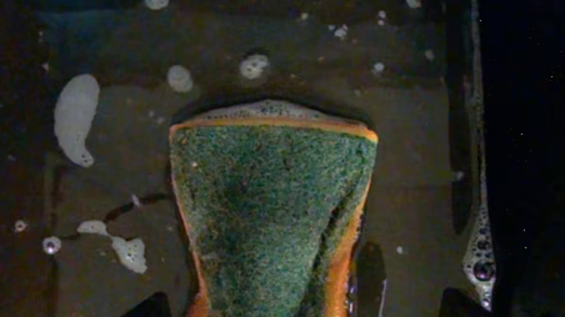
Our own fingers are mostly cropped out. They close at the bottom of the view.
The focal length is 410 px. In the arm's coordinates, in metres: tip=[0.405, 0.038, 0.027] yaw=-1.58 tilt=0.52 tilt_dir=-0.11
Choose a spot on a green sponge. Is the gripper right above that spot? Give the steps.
Green sponge: at (270, 232)
Going straight down, the gripper lands at: (303, 308)
Gap right in the picture: about -0.008 m
Gap up in the picture: about 0.019 m
Picture right, in the arm's axes = (cos(yaw), sin(yaw)) = (cos(-1.58), sin(-1.58)) = (-0.009, -1.000)
Picture up, in the arm's axes = (-sin(yaw), cos(yaw)) = (1.000, -0.009)
Move = gap right * picture right + gap up * picture up = -0.008 * (-0.009, -1.000) + 0.019 * (1.000, -0.009) = (0.019, 0.008) m
New position = tip + move = (0.405, 0.038) + (0.019, 0.008) = (0.424, 0.046) m
Length of the move = sqrt(0.019^2 + 0.008^2) = 0.021 m
Lined up (within 0.02 m)? 0.021 >= 0.02, so no
